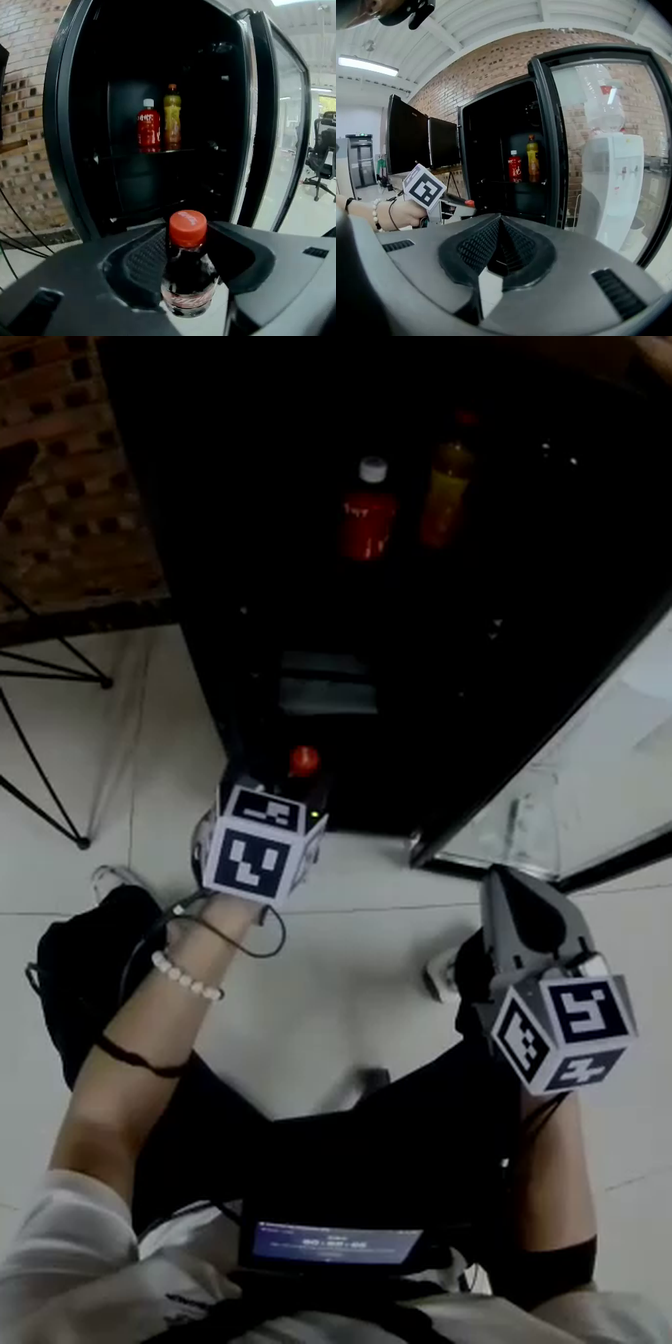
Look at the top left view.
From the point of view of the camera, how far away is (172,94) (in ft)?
1.188

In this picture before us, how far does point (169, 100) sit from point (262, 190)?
15.43 inches

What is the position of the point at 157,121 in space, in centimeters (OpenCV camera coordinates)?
(-3.4, -13.9, 32.9)

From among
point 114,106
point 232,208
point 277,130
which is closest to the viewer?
point 277,130

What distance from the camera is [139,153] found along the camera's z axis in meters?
0.253

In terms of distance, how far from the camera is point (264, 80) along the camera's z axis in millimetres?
159

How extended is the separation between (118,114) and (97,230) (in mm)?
375

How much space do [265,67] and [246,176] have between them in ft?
0.887

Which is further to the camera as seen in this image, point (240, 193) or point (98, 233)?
point (240, 193)

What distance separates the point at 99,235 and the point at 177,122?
1.251ft

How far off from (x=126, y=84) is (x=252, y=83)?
409 millimetres

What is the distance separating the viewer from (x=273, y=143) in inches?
7.29

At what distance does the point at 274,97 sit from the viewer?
15.5 centimetres

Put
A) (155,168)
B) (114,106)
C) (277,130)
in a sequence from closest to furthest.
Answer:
(277,130) < (114,106) < (155,168)

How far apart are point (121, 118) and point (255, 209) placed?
0.516 metres

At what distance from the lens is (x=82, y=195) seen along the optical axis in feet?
0.467

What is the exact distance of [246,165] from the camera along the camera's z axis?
0.255 meters

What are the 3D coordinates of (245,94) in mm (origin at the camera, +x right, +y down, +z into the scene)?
(176, -172, 203)

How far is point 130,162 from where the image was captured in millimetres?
472

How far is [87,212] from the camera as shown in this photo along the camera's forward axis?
0.153 metres

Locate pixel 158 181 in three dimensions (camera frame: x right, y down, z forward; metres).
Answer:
(-0.047, 0.065, 0.545)

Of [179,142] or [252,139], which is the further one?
[179,142]

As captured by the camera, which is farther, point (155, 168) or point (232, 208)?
point (155, 168)
